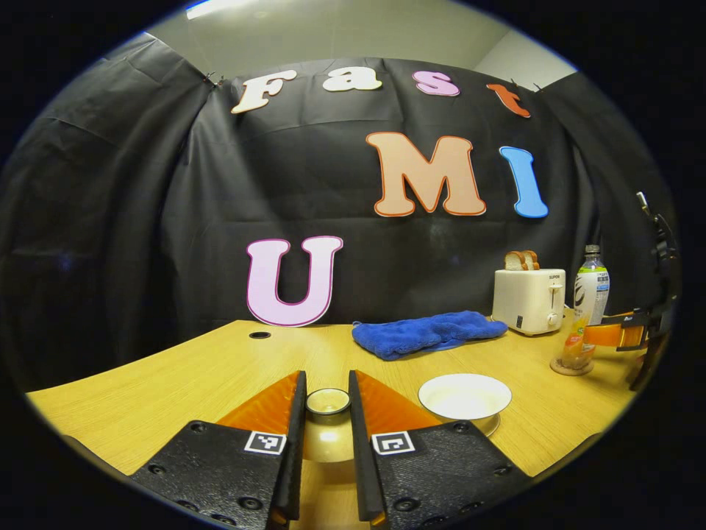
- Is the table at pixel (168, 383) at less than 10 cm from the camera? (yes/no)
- no
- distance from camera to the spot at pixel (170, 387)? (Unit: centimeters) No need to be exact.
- 22 cm
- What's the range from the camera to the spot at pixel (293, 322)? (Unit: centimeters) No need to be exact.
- 67 cm
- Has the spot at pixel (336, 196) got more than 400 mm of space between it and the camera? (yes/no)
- yes
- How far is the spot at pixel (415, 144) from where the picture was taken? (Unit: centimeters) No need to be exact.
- 74 cm
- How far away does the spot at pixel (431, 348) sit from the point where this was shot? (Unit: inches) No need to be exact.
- 18 in
